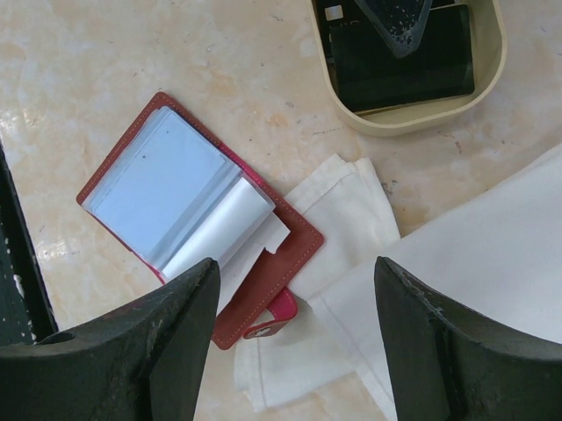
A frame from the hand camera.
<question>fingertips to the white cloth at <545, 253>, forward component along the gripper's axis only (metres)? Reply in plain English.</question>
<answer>Only counting the approach direction, the white cloth at <545, 253> is forward of the fingertip plane by 0.044 m.</answer>
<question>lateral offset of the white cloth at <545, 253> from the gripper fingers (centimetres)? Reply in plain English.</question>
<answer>The left/right displacement of the white cloth at <545, 253> relative to the tool tip is 14.5 cm to the right.</answer>
